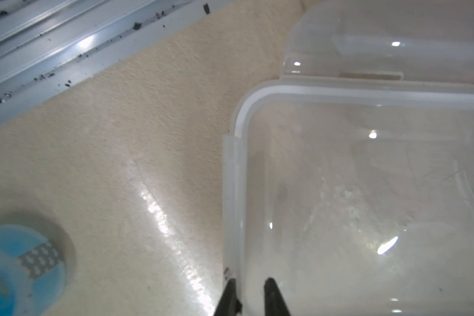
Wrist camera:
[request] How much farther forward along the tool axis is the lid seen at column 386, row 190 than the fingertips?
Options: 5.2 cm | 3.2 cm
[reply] 3.2 cm
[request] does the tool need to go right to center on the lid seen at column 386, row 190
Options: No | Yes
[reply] Yes
